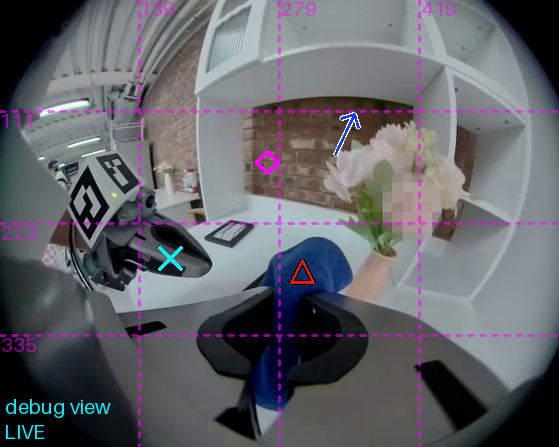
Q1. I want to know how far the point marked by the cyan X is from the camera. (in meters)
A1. 0.115 m

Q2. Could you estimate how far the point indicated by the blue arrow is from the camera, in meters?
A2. 0.385 m

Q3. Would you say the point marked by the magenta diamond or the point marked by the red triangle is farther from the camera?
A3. the point marked by the magenta diamond

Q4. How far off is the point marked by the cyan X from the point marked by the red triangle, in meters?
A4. 0.141 m

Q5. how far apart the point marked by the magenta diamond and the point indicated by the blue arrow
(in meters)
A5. 0.444 m

